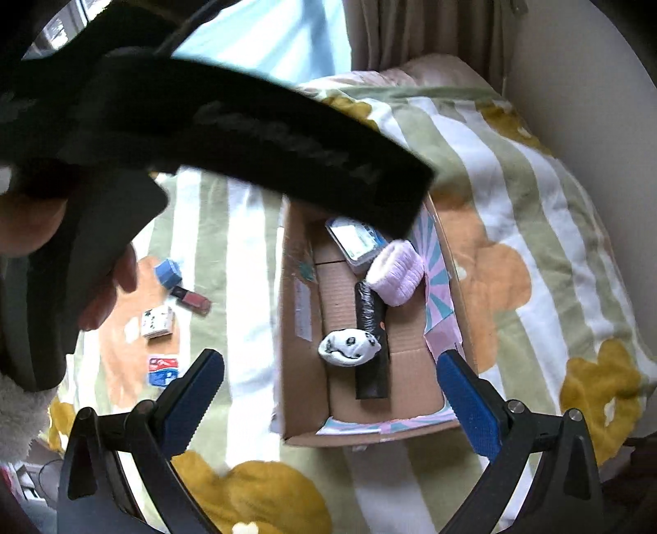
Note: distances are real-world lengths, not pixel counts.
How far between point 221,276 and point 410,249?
26.8 cm

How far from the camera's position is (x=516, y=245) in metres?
0.29

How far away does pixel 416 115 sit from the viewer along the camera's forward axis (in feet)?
1.29

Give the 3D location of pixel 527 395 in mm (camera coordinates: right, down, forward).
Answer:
(235, 135, 202)

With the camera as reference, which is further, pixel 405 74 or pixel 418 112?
pixel 405 74

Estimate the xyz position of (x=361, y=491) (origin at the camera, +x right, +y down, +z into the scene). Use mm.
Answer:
(34, 208, 182)

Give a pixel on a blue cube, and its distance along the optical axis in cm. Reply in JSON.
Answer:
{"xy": [168, 273], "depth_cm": 35.0}

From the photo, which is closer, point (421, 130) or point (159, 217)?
point (421, 130)

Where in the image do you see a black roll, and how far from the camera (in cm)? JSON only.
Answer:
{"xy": [372, 380], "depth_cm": 24.3}

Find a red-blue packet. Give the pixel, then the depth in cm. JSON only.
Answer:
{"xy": [164, 370], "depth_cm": 27.6}

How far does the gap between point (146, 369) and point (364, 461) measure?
13.46 inches

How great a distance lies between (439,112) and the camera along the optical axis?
43.7 centimetres

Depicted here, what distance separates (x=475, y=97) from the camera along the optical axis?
0.44 meters

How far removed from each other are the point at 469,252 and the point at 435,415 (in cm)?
21.7

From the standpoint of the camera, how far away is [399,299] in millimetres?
271

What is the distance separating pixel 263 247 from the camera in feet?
1.19

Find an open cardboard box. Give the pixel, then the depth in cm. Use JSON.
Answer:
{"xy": [302, 328], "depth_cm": 23.8}

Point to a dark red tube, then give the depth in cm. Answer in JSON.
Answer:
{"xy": [191, 299], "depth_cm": 33.9}

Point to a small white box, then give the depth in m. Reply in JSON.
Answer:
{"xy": [157, 322], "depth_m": 0.318}

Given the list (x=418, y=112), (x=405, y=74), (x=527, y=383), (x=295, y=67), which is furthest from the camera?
(x=295, y=67)

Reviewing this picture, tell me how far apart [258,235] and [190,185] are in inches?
8.25

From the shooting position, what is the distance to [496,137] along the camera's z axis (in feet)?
1.07

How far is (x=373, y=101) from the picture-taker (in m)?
0.45
